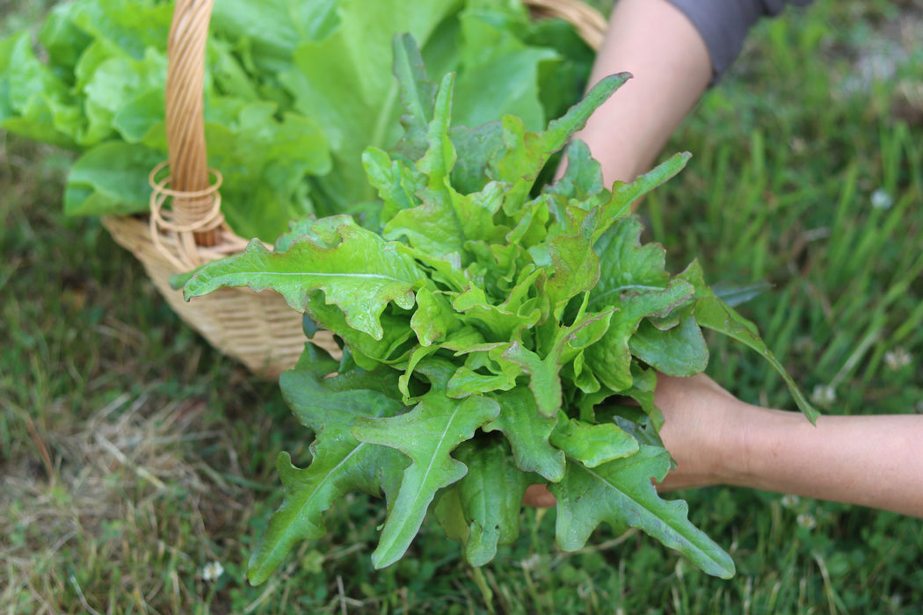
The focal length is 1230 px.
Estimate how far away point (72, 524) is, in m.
0.840
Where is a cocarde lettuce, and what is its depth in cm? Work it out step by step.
Location: (484, 340)
Endpoints: (365, 151), (720, 575)
Size in the image = √((720 - 365)² + (575 - 151)²) = 553 px
True size ≈ 30.0 cm
Depth = focal length · true size / size in the image = 1230 · 30.0 / 553 = 66.7 cm
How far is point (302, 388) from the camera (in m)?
0.685
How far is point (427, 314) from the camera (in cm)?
66.0
